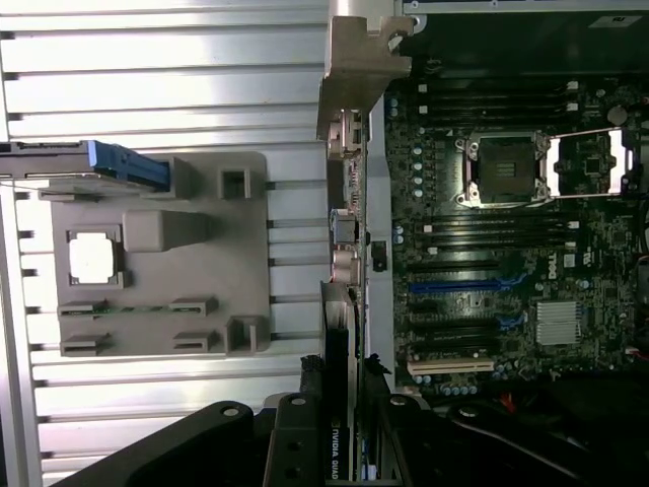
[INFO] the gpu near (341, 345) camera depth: 140 millimeters
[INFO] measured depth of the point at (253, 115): 410 millimeters
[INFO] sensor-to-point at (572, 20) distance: 268 millimeters
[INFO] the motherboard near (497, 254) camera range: 407 millimeters
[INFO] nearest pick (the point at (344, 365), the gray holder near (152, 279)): The point at (344, 365)
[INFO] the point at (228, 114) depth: 410 millimeters
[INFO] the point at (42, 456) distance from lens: 430 millimeters
